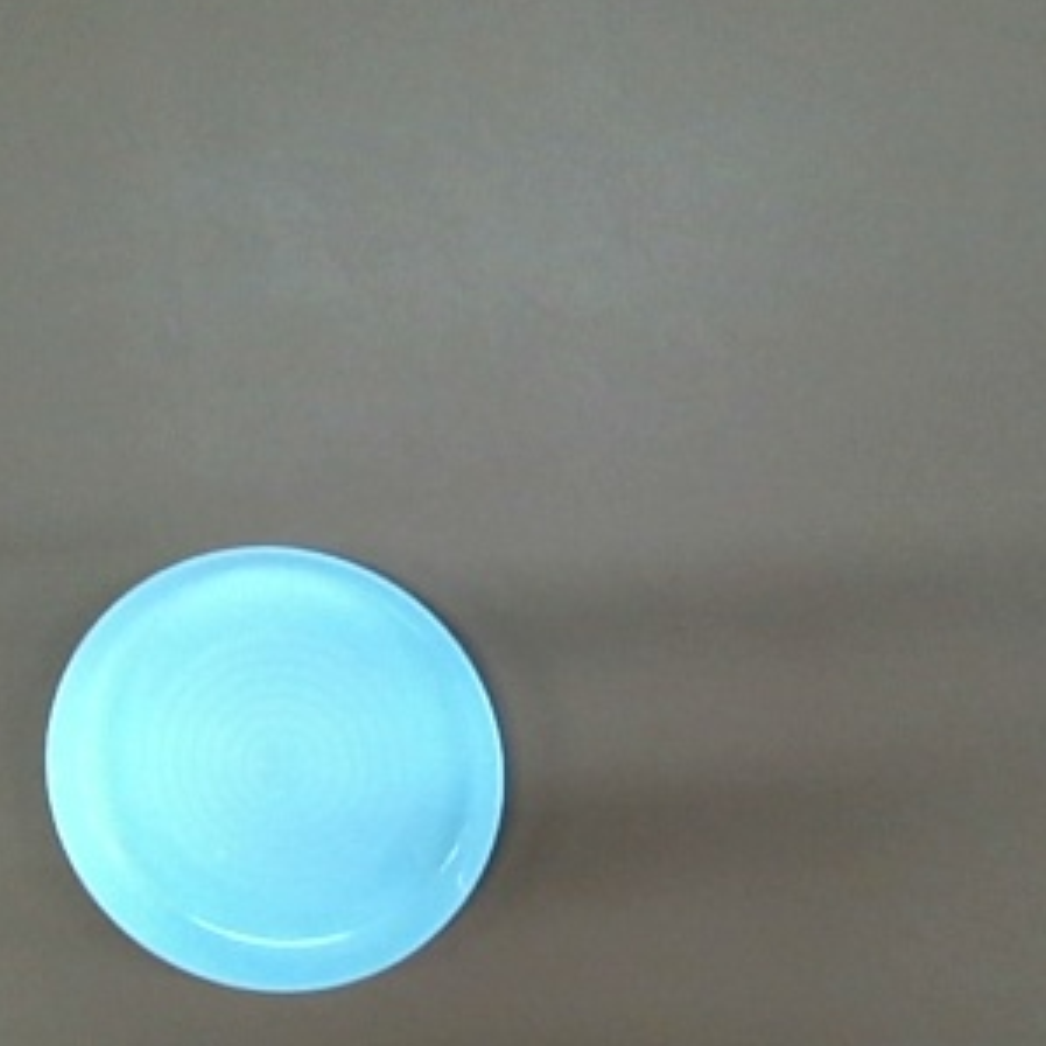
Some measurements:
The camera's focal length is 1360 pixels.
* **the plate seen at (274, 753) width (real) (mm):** 183
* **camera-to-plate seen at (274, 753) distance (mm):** 553
